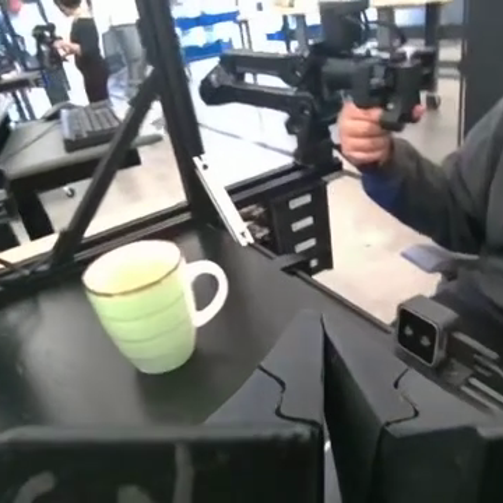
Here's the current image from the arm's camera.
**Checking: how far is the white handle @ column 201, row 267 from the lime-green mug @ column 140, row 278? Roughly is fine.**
6 centimeters

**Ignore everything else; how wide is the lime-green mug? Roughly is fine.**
11 centimeters

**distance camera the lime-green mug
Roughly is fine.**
39 centimeters

